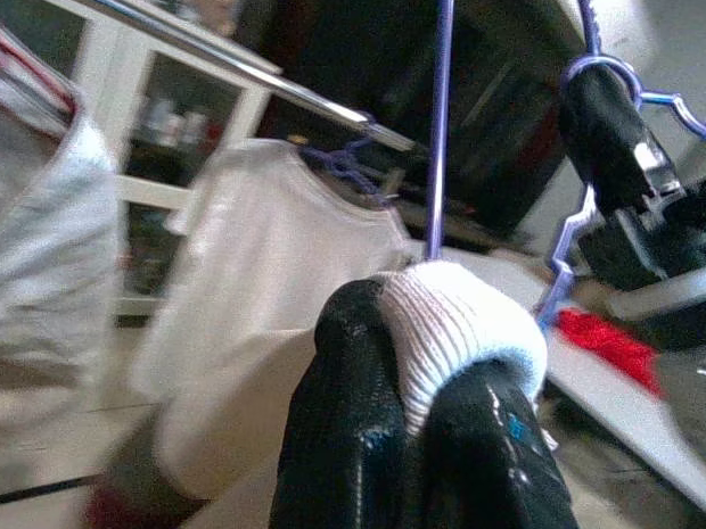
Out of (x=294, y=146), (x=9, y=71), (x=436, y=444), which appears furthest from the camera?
(x=294, y=146)

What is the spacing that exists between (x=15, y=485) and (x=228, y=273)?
1.801 ft

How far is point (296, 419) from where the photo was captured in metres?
0.064

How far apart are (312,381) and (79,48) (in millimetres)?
1090

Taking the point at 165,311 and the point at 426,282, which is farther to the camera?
the point at 165,311

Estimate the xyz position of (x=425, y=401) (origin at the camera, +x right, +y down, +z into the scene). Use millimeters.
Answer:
(10, 18, 61)

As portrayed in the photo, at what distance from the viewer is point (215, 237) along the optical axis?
2.621 ft

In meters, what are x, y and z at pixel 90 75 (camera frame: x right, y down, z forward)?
(-0.535, -0.385, 0.948)

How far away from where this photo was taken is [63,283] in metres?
0.466

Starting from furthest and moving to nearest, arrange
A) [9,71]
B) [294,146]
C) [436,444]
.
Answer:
[294,146]
[9,71]
[436,444]

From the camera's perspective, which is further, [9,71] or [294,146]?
[294,146]

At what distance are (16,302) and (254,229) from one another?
1.319 feet

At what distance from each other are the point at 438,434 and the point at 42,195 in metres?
0.445

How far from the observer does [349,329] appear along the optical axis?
68mm

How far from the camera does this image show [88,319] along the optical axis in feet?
1.705

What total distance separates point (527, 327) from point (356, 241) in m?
0.761

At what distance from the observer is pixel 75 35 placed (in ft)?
2.945

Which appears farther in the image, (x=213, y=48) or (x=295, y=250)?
(x=295, y=250)

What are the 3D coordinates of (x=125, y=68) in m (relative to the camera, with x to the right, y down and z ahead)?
(-0.478, -0.412, 0.979)

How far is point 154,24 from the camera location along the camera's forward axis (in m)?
0.487

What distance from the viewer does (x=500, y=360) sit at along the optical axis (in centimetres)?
6.8

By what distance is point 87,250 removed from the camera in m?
0.462
